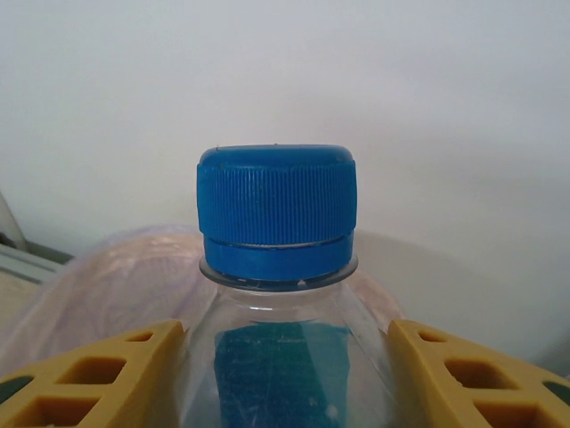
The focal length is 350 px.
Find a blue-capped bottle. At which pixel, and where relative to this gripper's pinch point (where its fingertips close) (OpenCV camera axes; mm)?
(278,267), offset (-2, -21, -14)

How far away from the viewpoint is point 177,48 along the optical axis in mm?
362

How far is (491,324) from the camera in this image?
462 millimetres

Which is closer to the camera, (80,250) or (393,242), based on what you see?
(393,242)

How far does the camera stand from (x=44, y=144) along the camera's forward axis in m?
0.517

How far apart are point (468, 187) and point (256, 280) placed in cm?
34.1

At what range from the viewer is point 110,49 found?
1.267 feet

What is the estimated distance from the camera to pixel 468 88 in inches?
11.93

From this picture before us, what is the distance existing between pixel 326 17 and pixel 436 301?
374mm

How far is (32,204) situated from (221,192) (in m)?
0.700

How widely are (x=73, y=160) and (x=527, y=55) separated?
56.2 centimetres

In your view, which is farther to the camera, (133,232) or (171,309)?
(171,309)

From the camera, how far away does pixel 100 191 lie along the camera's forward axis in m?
0.542

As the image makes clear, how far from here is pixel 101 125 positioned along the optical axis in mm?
458

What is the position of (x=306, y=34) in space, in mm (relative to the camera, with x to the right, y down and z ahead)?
(22, -160, 316)

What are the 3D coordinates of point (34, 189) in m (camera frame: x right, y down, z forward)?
(-0.426, -0.038, 0.595)

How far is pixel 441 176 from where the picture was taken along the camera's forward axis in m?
0.360

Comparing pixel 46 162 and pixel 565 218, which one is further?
pixel 46 162
